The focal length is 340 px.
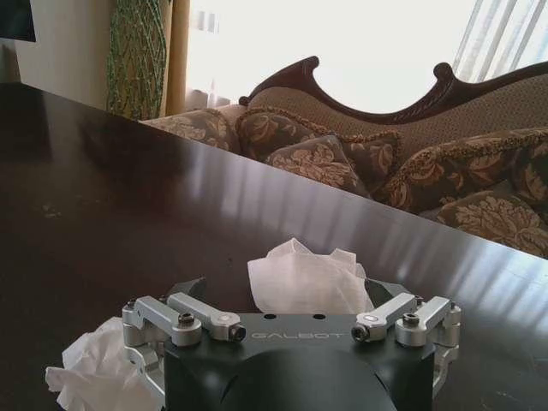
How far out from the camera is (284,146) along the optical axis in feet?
4.62

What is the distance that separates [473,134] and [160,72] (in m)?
1.60

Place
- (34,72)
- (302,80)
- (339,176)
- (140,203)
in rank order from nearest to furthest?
(140,203) → (339,176) → (302,80) → (34,72)

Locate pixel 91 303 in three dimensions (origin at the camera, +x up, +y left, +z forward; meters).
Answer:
(-0.055, 0.103, 0.190)

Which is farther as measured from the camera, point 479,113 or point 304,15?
point 304,15

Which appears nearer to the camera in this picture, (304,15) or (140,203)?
(140,203)

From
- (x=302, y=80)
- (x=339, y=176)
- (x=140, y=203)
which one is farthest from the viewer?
(x=302, y=80)

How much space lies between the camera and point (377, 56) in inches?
76.23

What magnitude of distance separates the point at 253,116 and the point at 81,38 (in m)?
1.66

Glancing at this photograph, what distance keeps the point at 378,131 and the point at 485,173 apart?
459mm

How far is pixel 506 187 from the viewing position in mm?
1130

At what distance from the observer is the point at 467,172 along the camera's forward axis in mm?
1174

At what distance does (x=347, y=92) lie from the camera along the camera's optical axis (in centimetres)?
207.5

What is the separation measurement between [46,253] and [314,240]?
0.20 m

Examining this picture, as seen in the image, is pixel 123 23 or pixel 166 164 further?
pixel 123 23

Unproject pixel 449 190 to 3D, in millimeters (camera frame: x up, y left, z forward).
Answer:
(61, -636, 1186)

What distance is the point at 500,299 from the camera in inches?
10.22

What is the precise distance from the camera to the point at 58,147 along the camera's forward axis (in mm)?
372

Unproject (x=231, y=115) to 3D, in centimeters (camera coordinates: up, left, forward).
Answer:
(42.5, 17.8, 153.9)

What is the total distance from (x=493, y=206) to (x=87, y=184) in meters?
1.17

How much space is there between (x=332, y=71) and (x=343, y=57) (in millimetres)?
100

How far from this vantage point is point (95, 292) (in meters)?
0.20

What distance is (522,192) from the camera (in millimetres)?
1111
